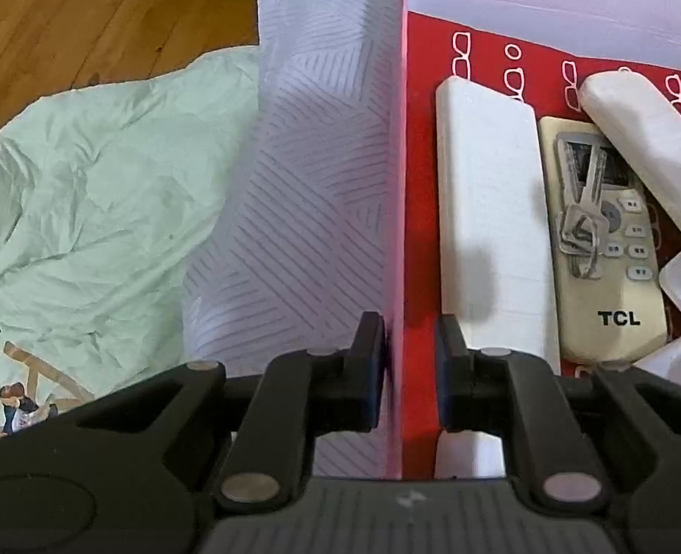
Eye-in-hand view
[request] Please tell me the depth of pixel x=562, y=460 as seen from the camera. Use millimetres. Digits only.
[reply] 63
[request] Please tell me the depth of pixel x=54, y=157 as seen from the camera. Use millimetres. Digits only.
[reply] 643
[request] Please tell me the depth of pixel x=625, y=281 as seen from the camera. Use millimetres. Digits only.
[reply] 224
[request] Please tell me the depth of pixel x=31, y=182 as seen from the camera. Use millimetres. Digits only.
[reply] 620
